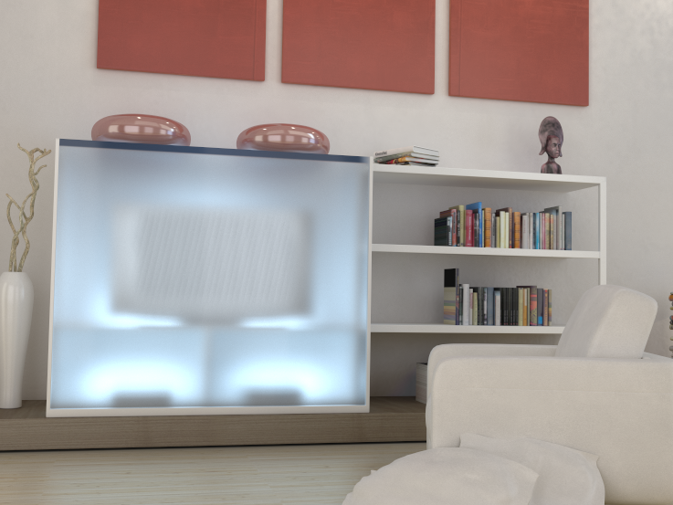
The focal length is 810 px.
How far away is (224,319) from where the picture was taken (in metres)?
4.21

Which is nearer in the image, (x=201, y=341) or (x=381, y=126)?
(x=201, y=341)

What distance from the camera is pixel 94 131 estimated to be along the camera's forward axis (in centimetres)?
432

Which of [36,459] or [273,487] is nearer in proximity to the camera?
[273,487]

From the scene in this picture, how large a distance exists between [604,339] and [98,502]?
6.60 feet

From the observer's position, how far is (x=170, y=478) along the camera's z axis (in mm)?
3445

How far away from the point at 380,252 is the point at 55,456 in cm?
230

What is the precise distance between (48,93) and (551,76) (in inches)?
127

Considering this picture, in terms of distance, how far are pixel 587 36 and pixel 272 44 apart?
2.18 m

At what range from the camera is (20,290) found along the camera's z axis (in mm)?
4229

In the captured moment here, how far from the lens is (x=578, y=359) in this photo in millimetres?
2993

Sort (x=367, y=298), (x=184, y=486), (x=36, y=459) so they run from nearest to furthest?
(x=184, y=486), (x=36, y=459), (x=367, y=298)

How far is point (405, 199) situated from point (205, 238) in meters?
1.54

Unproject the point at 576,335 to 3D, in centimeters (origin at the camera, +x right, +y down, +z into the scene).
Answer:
(98, 34, 334)

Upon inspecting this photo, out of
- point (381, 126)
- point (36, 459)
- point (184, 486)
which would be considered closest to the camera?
point (184, 486)

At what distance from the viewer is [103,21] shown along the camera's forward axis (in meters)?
4.75

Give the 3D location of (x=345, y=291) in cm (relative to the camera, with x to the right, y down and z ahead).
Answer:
(5, 21, 439)

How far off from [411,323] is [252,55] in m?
1.91

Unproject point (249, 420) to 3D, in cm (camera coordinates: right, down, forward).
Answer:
(-45, 87, 419)

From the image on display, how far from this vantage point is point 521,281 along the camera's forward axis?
5398 millimetres

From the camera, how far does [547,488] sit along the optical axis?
2865 millimetres

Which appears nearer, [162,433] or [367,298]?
[162,433]

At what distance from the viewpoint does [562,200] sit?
18.0 ft
